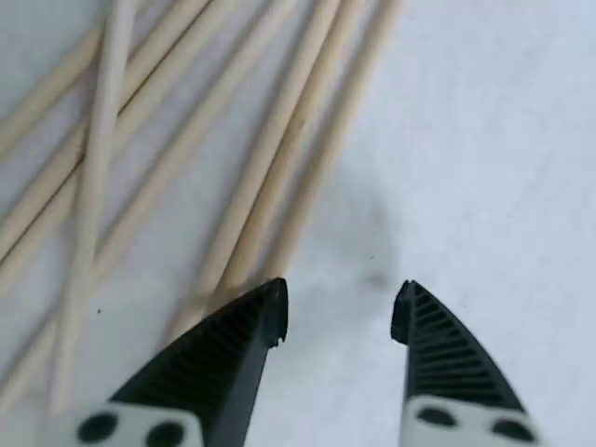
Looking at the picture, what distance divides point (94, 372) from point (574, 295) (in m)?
0.173

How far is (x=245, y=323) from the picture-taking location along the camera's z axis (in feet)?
0.357

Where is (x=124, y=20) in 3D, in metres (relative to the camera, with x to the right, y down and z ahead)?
(-0.046, -0.053, 0.115)

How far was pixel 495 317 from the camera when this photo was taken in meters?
0.157

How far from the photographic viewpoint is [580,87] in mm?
138

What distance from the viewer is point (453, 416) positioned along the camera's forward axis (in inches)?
2.99

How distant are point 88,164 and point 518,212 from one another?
0.140 metres

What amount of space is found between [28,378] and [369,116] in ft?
0.455

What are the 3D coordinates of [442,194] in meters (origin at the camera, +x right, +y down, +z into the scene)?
(0.050, -0.008, 0.142)

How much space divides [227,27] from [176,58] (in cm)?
1.7

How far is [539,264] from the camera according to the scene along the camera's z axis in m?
0.153

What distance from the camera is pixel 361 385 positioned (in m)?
0.155

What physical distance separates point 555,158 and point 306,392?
0.118 metres

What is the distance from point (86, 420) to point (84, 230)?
2.65 inches

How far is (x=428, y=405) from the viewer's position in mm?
78

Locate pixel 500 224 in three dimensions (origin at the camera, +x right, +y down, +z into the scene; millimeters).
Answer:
(72, 2, 147)

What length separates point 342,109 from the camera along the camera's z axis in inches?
5.15

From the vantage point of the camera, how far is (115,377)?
0.143 meters
